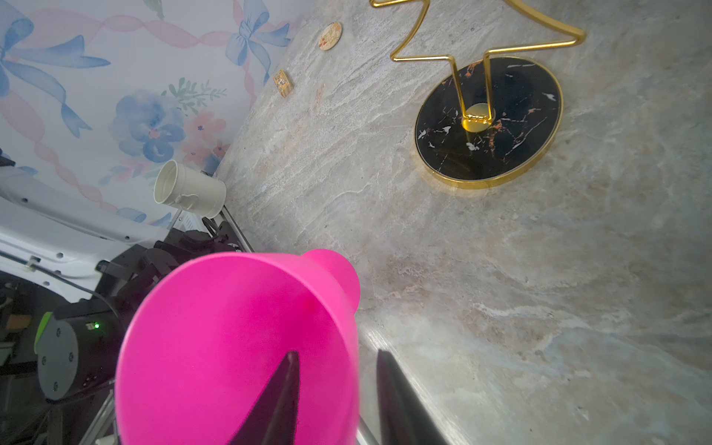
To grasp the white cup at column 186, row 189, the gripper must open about 8 cm.
